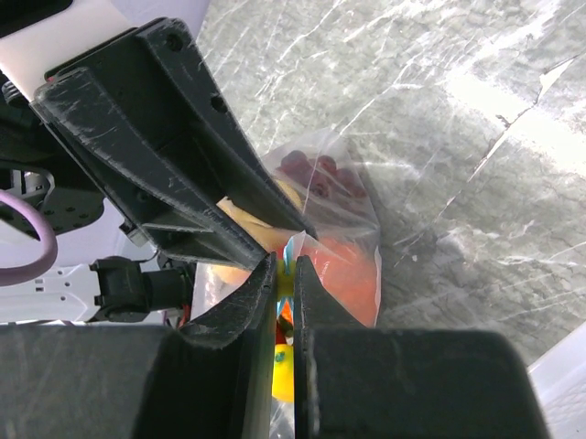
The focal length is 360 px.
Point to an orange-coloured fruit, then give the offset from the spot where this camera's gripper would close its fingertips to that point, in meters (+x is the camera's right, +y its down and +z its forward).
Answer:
(347, 269), offset (0.038, 0.017, 0.099)

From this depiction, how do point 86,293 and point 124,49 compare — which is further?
point 86,293

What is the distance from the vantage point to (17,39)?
0.461 feet

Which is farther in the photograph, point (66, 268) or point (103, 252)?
point (103, 252)

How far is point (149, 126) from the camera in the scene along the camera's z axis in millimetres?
158

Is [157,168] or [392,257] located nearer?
[157,168]

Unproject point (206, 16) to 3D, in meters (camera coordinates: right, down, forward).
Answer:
(-0.151, -0.323, 0.574)

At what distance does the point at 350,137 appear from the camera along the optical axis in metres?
0.360

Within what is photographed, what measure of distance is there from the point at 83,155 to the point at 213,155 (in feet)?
0.189

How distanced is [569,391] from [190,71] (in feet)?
0.731

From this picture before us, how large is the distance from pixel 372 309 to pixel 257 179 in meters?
0.139

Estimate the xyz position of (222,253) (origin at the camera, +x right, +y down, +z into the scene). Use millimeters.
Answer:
(-40, 18, 182)

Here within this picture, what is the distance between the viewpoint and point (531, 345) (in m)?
0.244

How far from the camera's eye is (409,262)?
311mm

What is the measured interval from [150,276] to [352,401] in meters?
0.570

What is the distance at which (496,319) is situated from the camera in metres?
0.260

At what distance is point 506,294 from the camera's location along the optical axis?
256 millimetres

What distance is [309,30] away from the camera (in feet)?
1.324
